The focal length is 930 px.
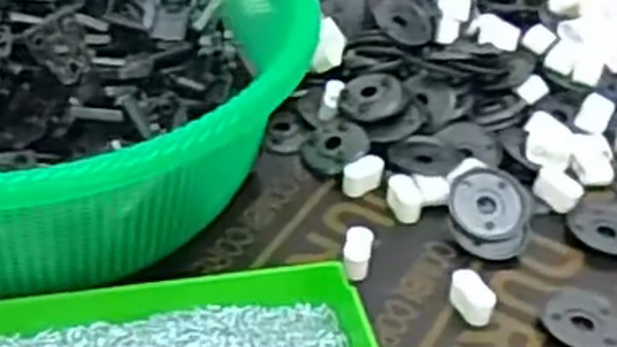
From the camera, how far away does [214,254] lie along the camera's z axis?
1.661 ft

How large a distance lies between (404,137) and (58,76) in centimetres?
21.3

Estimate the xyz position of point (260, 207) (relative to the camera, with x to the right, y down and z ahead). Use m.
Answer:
(-0.028, 0.020, 0.543)

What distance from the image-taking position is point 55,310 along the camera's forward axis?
44.2 cm

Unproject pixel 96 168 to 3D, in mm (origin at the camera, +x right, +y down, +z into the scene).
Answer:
(-86, -2, 371)

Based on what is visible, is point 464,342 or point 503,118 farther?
point 503,118

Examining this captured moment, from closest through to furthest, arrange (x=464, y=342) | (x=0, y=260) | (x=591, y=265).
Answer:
1. (x=0, y=260)
2. (x=464, y=342)
3. (x=591, y=265)

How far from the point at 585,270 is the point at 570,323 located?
0.05 meters

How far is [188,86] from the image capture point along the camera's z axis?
56.3cm

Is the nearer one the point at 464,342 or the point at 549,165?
the point at 464,342

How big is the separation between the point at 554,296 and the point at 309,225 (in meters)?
0.14

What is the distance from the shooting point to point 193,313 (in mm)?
436

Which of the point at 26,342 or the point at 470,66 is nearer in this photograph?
the point at 26,342

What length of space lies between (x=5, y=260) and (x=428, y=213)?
0.25 m

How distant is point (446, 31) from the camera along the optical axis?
625mm

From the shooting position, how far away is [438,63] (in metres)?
0.61

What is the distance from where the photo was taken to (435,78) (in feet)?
1.97

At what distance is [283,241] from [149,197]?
12.3cm

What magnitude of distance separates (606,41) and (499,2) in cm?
8.1

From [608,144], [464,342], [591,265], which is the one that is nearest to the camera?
[464,342]

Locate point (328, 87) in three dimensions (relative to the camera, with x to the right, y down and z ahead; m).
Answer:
(0.012, -0.056, 0.605)

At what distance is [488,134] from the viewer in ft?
1.92

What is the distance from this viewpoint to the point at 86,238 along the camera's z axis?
0.41 meters
